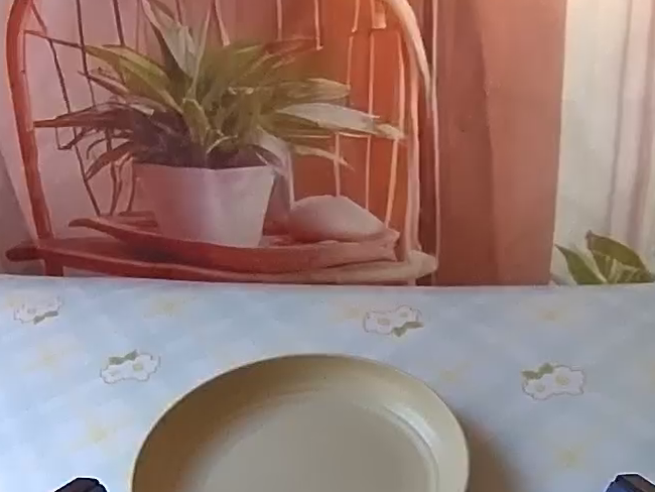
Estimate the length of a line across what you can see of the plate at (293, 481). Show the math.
Physical span ≈ 19.6 cm
Edges: (132, 480), (467, 480)
Span in pixels = 467 - 132 = 335 px
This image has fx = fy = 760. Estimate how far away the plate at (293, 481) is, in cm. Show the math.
Depth = focal length · physical span / span in pixels = 760 · 19.6 / 335 = 44.5 cm
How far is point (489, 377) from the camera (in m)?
0.519
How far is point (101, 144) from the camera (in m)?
0.695
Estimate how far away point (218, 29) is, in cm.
60.9
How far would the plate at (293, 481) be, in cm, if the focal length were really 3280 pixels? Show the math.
Depth = focal length · physical span / span in pixels = 3280 · 19.6 / 335 = 191.9 cm
